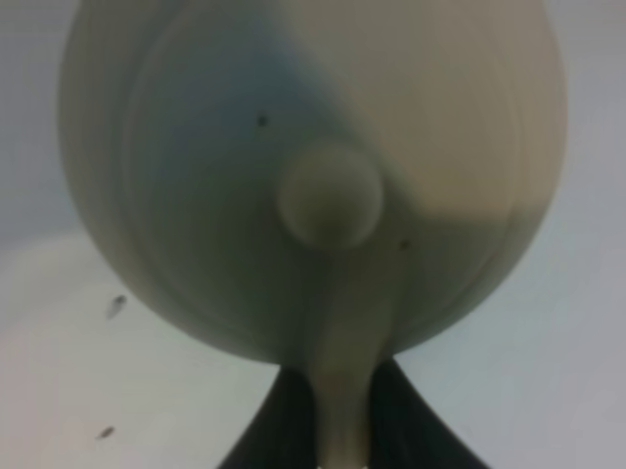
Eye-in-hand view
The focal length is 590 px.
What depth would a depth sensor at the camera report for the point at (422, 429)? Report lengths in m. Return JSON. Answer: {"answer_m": 0.088}
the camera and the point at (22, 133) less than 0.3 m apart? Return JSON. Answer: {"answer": true}
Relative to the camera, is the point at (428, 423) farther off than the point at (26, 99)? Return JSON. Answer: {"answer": false}
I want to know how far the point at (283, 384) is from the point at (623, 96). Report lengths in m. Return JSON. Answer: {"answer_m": 0.146}
